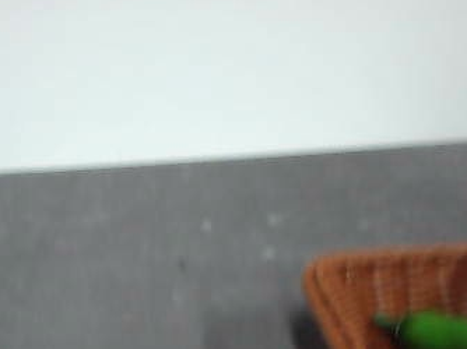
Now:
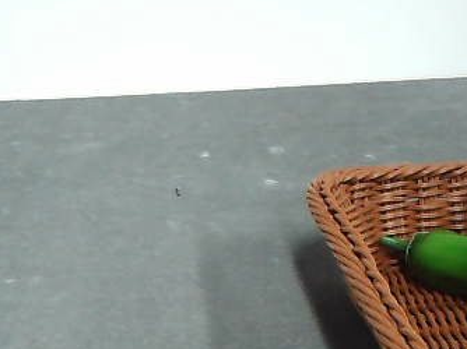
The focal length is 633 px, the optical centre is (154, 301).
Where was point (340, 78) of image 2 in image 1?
[334, 146]
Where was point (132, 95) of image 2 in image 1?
[137, 164]
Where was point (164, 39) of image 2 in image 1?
[167, 114]
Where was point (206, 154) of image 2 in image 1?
[208, 225]
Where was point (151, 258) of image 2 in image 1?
[158, 333]
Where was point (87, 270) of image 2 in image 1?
[98, 345]
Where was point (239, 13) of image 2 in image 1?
[237, 89]
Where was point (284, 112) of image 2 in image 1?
[282, 181]
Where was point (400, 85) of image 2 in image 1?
[392, 153]
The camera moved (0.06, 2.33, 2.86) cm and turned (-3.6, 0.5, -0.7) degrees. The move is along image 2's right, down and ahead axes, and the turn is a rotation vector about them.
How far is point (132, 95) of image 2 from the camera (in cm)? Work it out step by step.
Match in image 1: (137, 164)
Lens distortion: small
Without the rotation = (137, 164) rotated by (3.6, -0.5, 0.7) degrees = (133, 121)
Shift in y = 121 - 95 = 26 px
Pixels from centre = 121 - 301 = -180 px
Depth = (focal length * move down - pixels from centre * move ahead) / shift = (633 * 2.33 - (-180) * 2.86) / 26 = (1474.89 - (-514.8)) / 26 = 1989.69 / 26 = 76.5 cm
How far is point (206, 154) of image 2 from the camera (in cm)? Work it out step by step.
Match in image 1: (208, 225)
Lens distortion: small
Without the rotation = (208, 225) rotated by (3.6, -0.5, 0.7) degrees = (204, 185)
Shift in y = 185 - 154 = 31 px
Pixels from centre = 185 - 301 = -116 px
Depth = (focal length * move down - pixels from centre * move ahead) / shift = (633 * 2.33 - (-116) * 2.86) / 31 = (1474.89 - (-331.76)) / 31 = 1806.65 / 31 = 58.3 cm
